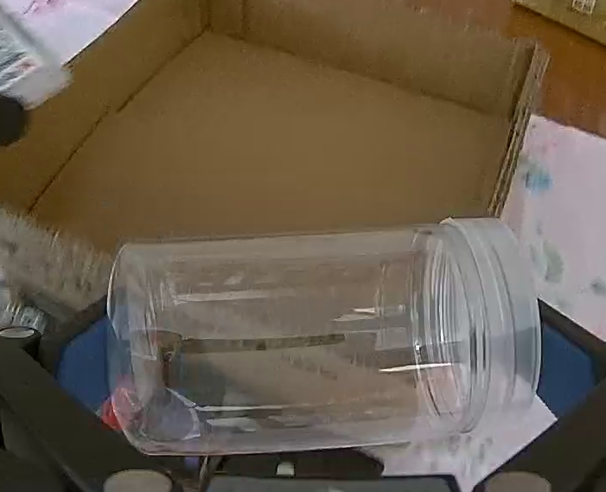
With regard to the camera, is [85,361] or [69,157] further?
[69,157]

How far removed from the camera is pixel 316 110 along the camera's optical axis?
0.416 meters

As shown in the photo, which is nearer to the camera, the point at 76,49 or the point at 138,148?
the point at 138,148

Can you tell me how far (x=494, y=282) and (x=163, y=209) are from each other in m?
0.264

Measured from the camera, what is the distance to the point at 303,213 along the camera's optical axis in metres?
0.362

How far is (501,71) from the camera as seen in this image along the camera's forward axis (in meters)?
0.389

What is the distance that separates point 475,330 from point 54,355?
0.252 ft

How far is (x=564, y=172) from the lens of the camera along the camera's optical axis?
0.399 metres

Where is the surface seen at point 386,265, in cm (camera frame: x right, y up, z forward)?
(1.7, -0.4, 12.8)

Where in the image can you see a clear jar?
(325, 327)

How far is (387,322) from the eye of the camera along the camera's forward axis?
0.408 feet

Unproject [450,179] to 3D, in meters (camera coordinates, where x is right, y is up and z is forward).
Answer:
(0.089, 0.039, 0.381)

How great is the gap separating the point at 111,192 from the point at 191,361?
0.266 meters

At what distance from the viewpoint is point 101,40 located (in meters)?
0.362

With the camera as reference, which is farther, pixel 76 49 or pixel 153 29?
pixel 76 49

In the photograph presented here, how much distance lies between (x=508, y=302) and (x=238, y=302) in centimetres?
5.1

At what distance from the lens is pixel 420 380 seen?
123 millimetres

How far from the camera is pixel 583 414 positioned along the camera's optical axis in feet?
0.236
